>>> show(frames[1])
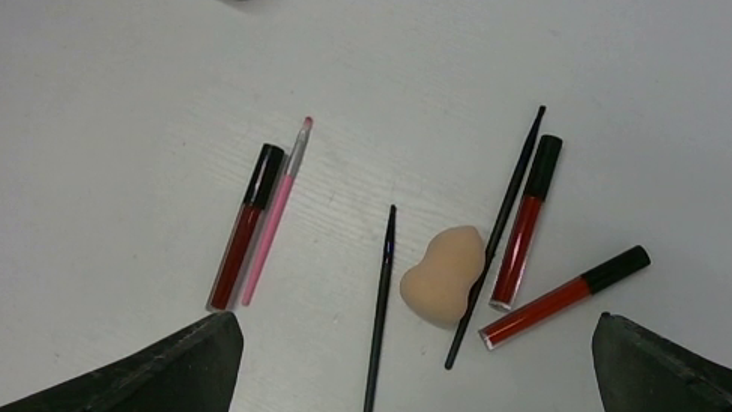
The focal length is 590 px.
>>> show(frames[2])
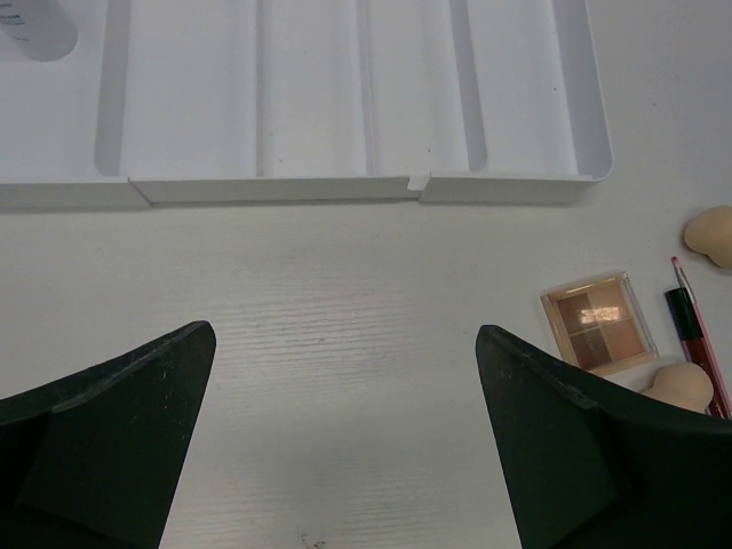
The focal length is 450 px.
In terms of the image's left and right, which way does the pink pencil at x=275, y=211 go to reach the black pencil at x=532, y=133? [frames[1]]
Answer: right
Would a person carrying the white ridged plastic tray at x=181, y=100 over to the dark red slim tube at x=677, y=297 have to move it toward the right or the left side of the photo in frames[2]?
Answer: right
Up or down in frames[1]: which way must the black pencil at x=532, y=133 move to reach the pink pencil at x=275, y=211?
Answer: down
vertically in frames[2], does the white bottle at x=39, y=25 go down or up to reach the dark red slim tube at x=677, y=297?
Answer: down
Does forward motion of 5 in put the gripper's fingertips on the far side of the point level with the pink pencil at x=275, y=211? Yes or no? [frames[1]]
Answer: no
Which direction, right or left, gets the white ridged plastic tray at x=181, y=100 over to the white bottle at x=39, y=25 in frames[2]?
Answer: left
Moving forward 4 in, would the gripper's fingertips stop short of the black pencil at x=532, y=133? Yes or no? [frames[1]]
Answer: yes
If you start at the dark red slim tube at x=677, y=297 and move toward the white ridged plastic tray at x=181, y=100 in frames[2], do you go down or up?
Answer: up
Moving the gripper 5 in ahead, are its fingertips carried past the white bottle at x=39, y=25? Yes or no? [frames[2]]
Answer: no
